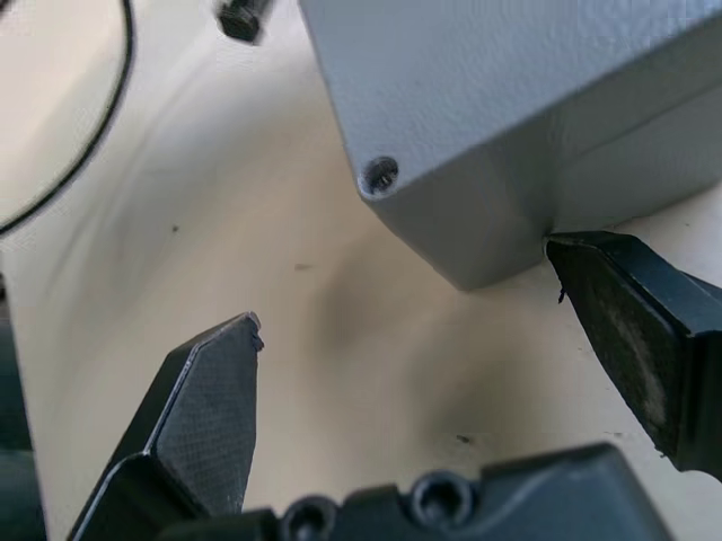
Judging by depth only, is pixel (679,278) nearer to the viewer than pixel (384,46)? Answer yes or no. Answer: Yes
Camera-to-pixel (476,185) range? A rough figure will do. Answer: 8 cm
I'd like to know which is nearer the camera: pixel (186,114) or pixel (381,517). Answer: Pixel (381,517)
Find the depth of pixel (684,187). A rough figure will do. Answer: 11 cm
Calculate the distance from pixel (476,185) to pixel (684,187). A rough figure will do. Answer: 6 cm
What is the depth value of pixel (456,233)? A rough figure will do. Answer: 10 cm
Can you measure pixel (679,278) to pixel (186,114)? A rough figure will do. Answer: 24 cm
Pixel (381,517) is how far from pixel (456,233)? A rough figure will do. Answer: 6 cm
